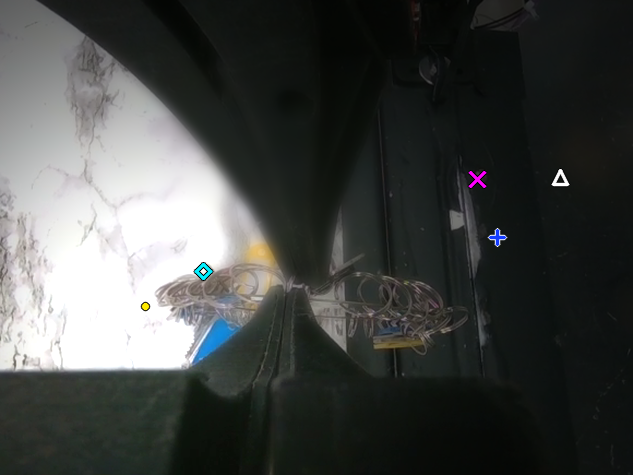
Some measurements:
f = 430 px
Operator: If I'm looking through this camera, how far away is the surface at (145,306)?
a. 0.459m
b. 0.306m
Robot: b
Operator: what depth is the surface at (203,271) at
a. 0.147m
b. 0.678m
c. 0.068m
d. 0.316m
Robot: d
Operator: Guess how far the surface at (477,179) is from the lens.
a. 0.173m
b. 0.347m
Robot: b
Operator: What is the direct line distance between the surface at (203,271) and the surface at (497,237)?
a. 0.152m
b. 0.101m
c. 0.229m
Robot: c
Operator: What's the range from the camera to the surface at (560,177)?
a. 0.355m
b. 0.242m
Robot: a
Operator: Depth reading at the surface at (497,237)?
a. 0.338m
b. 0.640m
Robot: a
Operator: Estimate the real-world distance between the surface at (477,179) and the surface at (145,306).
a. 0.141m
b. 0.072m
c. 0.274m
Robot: c
